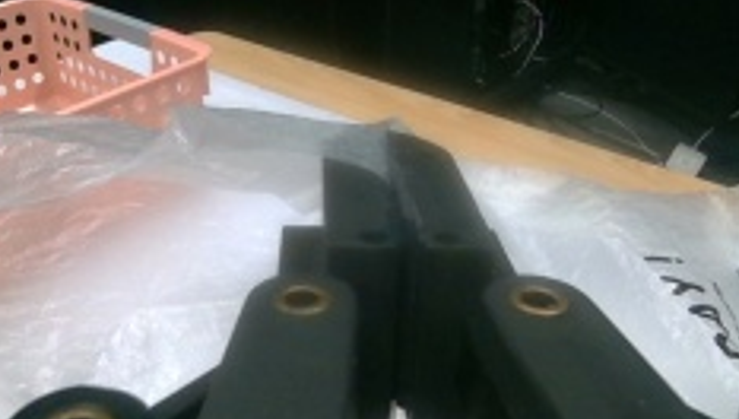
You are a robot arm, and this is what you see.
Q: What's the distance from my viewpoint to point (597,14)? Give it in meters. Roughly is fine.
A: Roughly 1.89 m.
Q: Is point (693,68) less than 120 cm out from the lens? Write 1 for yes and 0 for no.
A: 0
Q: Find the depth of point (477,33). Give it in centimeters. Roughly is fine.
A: I'd estimate 186 cm.
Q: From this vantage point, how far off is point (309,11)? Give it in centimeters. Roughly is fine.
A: Maybe 160 cm.
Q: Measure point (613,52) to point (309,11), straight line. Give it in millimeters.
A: Somewhere around 856 mm.
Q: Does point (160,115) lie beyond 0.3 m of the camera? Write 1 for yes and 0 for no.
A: 1
